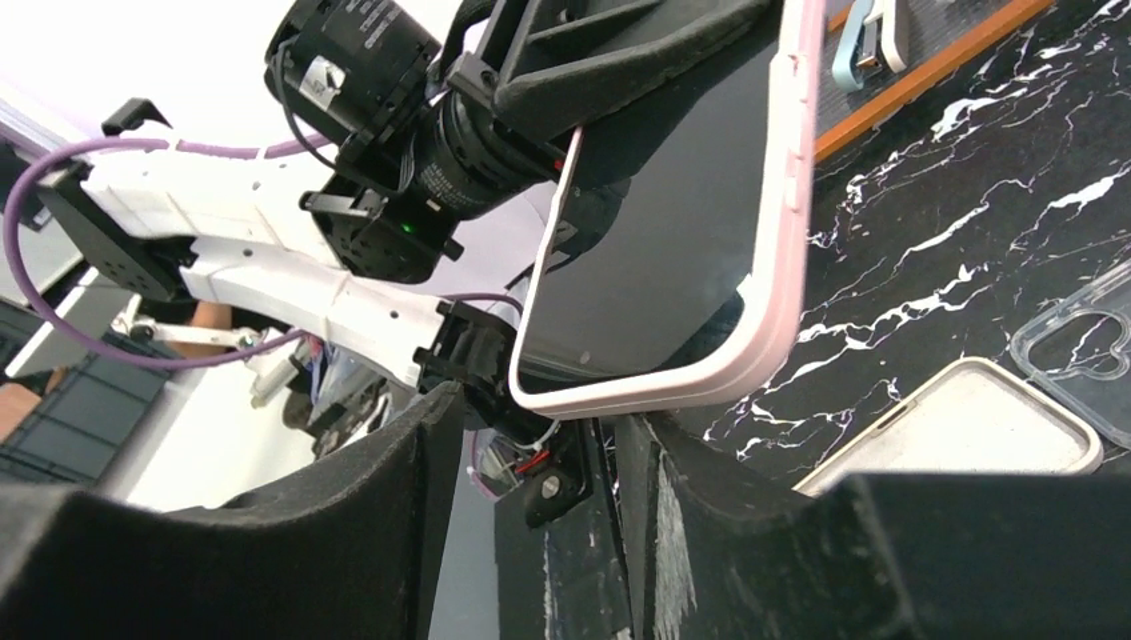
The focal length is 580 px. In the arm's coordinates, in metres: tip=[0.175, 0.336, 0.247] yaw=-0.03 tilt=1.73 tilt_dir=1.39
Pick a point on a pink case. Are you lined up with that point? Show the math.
Pink case: pixel (784, 240)
Spot straight below the gripper: (536, 394)
Gap right in the picture: about 0.072 m
Gap up in the picture: about -0.023 m (as if seen from straight overhead; perspective puts the point's pixel above the landing spot)
Picture right, in the arm's axes = (cos(yaw), sin(yaw)) = (cos(-0.03), sin(-0.03)) = (1.000, -0.030)
Picture up, in the arm's axes = (-sin(yaw), cos(yaw)) = (0.030, 1.000)
Move = gap right * picture right + gap up * picture up = 0.072 * (1.000, -0.030) + (-0.023) * (0.030, 1.000) = (0.071, -0.025) m
Goal = tip + move = (0.175, 0.336) + (0.071, -0.025) = (0.246, 0.311) m
Length of the move = sqrt(0.071^2 + (-0.025)^2) = 0.075 m
Lined up (within 0.02 m)? 0.075 >= 0.02, so no
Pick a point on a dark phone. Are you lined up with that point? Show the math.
Dark phone: pixel (654, 254)
Spot straight below the gripper: (536, 394)
Gap right in the picture: about 0.048 m
Gap up in the picture: about -0.003 m
Picture right, in the arm's axes = (cos(yaw), sin(yaw)) = (cos(-0.03), sin(-0.03)) = (1.000, -0.030)
Picture up, in the arm's axes = (-sin(yaw), cos(yaw)) = (0.030, 1.000)
Move = gap right * picture right + gap up * picture up = 0.048 * (1.000, -0.030) + (-0.003) * (0.030, 1.000) = (0.048, -0.004) m
Goal = tip + move = (0.175, 0.336) + (0.048, -0.004) = (0.223, 0.332) m
Length of the move = sqrt(0.048^2 + (-0.004)^2) = 0.048 m
Lined up (within 0.02 m)? 0.048 >= 0.02, so no
